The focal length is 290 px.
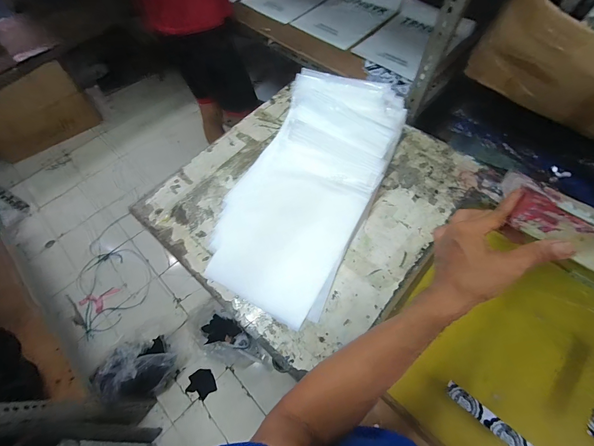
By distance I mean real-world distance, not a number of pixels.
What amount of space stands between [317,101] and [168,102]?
5.489 feet

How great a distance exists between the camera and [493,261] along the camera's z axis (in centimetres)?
29.8

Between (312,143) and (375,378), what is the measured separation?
1.812 feet

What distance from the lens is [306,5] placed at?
1.074 metres

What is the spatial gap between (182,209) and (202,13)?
26.90 inches

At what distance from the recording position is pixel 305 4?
1.085 metres

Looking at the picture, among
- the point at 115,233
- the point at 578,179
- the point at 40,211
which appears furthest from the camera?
the point at 40,211

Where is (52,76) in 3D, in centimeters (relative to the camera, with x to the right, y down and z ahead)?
(-139.8, -83.9, 164.2)

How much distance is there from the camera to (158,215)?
2.387ft

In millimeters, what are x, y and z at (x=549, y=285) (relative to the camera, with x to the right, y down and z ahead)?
(561, 138, 637)

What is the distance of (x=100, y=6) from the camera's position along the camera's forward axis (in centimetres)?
184.6

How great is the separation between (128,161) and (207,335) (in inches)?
49.92

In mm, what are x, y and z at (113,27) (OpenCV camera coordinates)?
(-1255, -1339, 1964)

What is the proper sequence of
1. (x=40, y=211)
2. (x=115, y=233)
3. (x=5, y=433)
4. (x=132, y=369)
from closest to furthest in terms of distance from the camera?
(x=5, y=433) → (x=132, y=369) → (x=115, y=233) → (x=40, y=211)

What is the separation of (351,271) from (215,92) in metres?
1.007

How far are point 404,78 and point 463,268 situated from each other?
2.441 ft

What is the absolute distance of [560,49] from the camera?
568 millimetres

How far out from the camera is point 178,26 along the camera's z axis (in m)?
0.930

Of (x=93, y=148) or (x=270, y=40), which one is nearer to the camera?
(x=270, y=40)

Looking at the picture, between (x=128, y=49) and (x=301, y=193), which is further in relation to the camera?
(x=128, y=49)

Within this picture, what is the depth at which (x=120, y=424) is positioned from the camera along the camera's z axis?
3.326 ft

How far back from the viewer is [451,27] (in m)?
0.622

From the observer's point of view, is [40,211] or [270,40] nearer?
[270,40]
